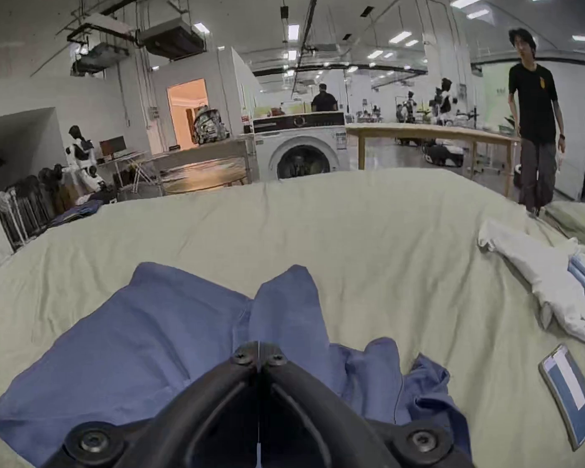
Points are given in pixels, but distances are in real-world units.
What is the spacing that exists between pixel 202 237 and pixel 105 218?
1.986 feet

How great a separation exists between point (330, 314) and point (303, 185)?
60.5 cm

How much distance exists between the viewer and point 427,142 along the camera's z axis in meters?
3.83

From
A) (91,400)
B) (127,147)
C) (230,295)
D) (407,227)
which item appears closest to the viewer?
(91,400)

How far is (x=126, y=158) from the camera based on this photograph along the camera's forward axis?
14.056 ft

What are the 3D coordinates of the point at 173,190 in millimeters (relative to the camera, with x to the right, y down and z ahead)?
(-919, -351, 1672)

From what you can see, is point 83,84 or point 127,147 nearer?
point 83,84

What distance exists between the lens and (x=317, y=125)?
1366 millimetres

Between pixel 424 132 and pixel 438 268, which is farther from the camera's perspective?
pixel 424 132

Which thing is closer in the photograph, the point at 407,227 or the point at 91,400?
the point at 91,400

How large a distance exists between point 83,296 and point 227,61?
6.64 m

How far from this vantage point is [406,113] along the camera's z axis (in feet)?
18.58

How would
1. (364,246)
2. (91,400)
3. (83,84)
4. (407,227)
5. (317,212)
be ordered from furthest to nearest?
1. (83,84)
2. (317,212)
3. (407,227)
4. (364,246)
5. (91,400)

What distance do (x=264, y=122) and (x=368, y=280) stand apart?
1.28 m

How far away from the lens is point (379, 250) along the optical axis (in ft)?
1.41

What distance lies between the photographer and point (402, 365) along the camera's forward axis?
22.5 cm

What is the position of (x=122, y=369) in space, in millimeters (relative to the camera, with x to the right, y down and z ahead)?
(-209, 174, 213)

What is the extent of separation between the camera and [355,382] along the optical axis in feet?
0.68

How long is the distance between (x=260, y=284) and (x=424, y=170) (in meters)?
0.94

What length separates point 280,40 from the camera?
5747 millimetres

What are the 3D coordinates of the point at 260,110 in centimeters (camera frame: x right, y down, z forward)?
(-93.1, -401.4, 697.2)

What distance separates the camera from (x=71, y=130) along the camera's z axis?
232.6 centimetres

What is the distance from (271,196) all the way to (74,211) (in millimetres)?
1015
